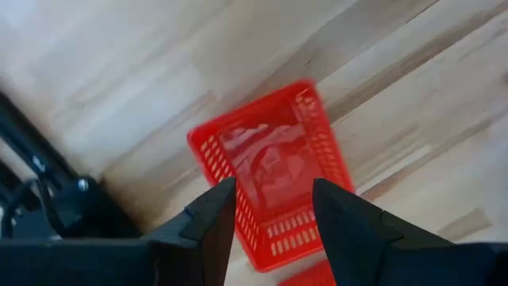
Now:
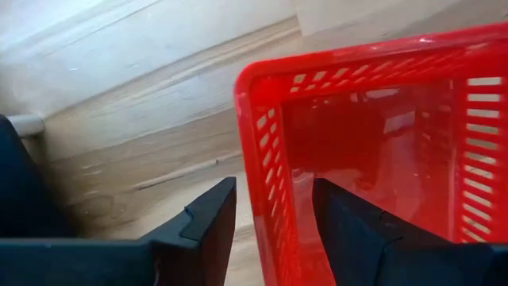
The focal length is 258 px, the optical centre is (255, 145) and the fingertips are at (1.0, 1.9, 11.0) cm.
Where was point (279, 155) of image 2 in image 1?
[225, 162]
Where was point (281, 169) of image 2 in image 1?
[228, 169]
